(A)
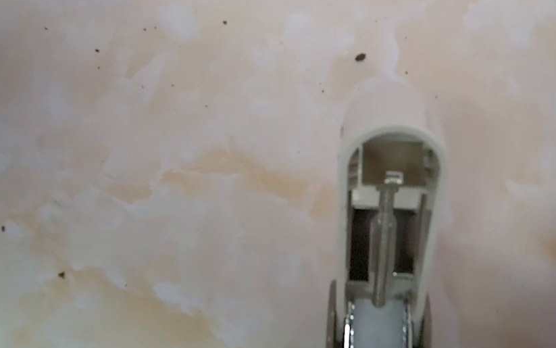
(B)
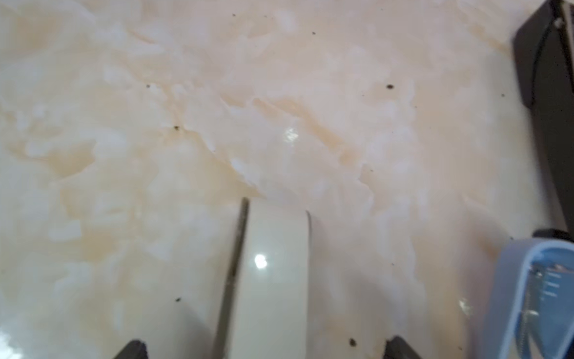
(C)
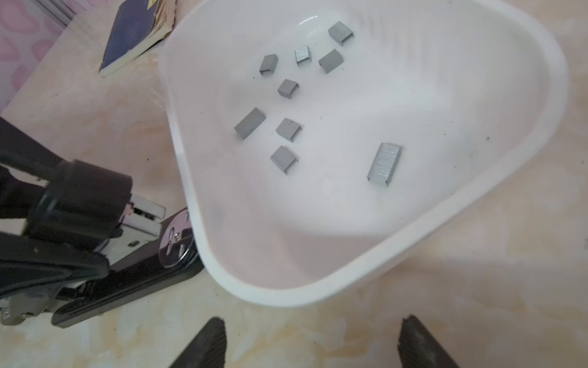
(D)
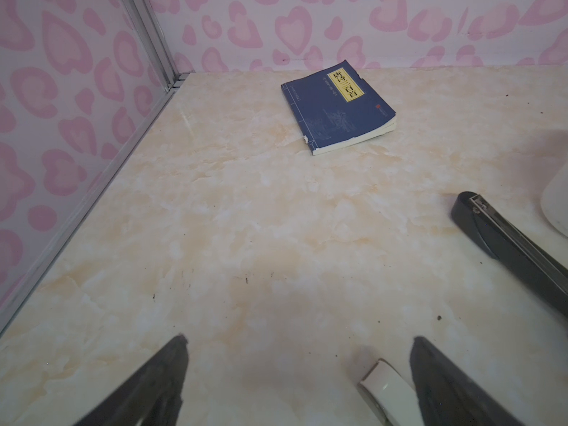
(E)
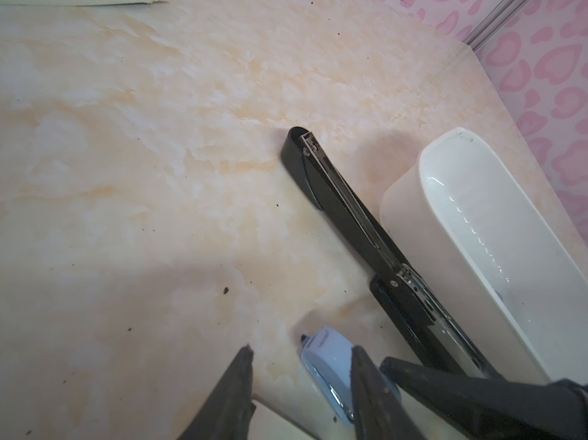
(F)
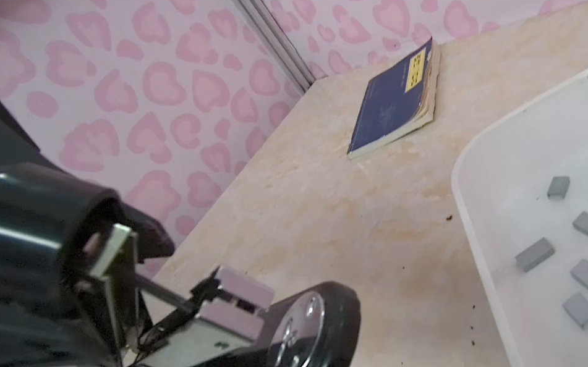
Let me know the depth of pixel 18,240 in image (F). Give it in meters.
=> 0.106 m
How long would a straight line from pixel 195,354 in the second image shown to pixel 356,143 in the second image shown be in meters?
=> 0.116 m
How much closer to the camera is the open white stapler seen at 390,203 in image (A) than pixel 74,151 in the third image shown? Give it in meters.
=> 0.267 m
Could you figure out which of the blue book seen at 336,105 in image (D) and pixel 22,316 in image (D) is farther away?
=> the blue book seen at 336,105 in image (D)
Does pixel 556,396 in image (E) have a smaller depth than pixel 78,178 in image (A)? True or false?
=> true
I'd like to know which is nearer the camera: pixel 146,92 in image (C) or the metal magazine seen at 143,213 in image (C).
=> the metal magazine seen at 143,213 in image (C)
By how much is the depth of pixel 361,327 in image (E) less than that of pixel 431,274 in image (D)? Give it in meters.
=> 0.035 m
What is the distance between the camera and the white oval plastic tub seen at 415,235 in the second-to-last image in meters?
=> 0.199 m
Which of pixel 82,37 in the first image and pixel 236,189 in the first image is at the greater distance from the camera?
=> pixel 82,37 in the first image
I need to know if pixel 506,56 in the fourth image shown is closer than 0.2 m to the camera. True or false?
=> false
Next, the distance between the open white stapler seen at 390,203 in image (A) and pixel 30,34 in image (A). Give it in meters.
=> 0.159 m
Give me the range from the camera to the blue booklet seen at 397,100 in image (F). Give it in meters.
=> 0.559 m
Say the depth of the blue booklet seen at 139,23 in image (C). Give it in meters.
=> 0.422 m
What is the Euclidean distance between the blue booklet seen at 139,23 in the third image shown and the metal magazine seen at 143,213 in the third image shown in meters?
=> 0.408 m
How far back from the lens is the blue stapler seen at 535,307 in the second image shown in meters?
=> 0.133 m
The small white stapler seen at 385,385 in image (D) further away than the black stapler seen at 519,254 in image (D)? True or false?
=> false
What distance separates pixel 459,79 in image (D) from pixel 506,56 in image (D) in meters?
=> 0.131 m
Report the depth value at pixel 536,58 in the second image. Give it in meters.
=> 0.206 m
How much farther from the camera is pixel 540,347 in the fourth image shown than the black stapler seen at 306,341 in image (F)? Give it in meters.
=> 0.070 m
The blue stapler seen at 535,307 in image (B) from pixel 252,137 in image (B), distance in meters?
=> 0.131 m
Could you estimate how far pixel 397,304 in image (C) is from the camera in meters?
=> 0.140 m
